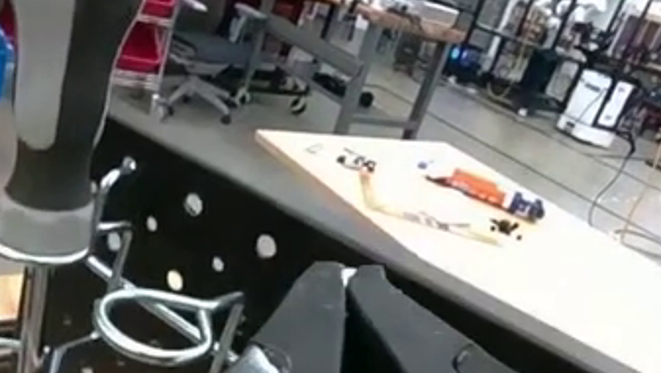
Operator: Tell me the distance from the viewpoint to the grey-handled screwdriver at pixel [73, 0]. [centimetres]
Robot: 11.7 centimetres
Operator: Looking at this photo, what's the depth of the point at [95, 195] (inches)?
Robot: 5.9 inches
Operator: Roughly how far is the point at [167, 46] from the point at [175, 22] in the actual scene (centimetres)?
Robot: 19.6 centimetres
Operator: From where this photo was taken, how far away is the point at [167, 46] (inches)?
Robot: 141.5 inches
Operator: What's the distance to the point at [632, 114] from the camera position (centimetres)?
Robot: 520.7 centimetres
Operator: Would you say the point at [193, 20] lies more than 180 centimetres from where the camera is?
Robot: Yep
